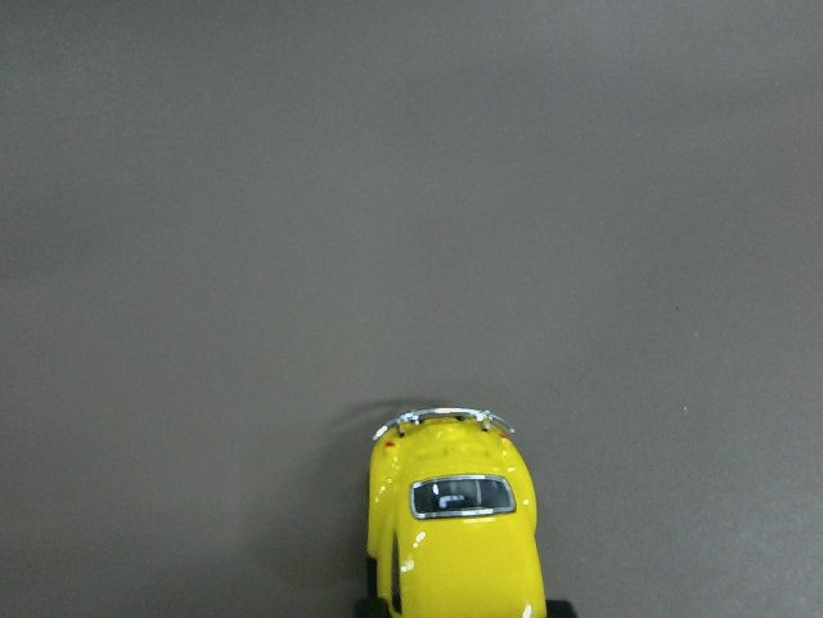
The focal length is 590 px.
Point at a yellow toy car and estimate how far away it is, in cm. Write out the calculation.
Location: (453, 505)
Edge pixels: (369, 513), (536, 513)
Apparent size = 536 - 369 = 167 px
True size ≈ 4.2 cm
Depth = focal length × true size / apparent size = 590 × 4.2 / 167 = 14.8 cm
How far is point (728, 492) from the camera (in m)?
0.195
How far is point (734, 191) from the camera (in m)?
0.225
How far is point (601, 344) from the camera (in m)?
0.203
